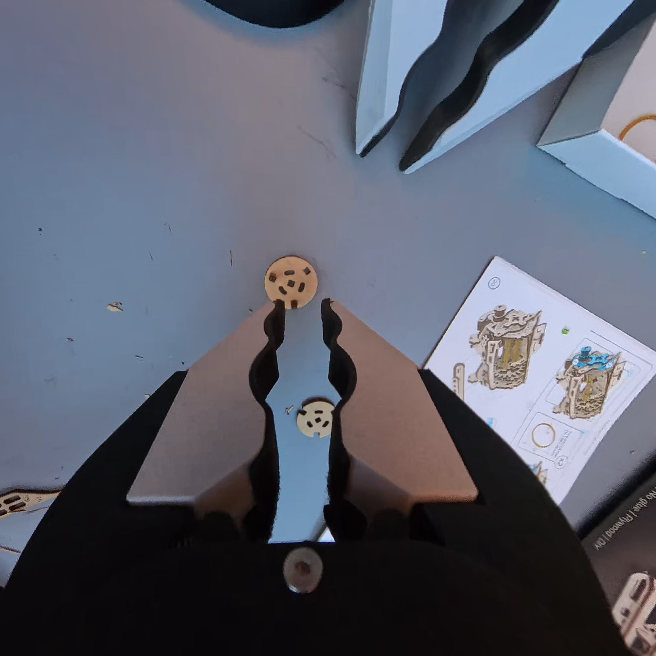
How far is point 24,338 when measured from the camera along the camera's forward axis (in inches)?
6.06

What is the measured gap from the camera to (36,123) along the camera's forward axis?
130 millimetres

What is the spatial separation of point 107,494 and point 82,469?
0.033ft

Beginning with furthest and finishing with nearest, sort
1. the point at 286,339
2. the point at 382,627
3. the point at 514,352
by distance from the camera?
1. the point at 514,352
2. the point at 286,339
3. the point at 382,627

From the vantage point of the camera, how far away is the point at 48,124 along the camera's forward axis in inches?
5.15

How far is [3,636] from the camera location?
4.3cm

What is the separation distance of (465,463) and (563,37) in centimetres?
12.6

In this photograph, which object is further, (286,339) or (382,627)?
(286,339)

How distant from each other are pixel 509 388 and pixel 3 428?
0.282 metres

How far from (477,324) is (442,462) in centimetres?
13.8

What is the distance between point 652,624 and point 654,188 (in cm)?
25.1

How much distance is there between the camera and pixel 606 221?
0.609 feet

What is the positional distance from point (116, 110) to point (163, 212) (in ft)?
0.134

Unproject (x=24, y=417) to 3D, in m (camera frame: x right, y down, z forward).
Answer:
(-0.158, 0.047, 0.166)

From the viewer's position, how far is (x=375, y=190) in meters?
0.161

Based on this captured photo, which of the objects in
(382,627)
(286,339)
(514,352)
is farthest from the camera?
(514,352)

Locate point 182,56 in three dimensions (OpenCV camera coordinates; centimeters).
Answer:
(-5.8, -10.7, 13.2)

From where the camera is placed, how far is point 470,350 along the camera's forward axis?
0.197 metres

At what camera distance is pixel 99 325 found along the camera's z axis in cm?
15.8

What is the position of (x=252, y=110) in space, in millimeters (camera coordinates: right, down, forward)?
(-32, -91, 142)

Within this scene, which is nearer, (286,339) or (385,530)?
(385,530)

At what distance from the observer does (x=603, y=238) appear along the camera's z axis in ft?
0.619

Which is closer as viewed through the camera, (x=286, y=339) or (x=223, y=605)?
(x=223, y=605)
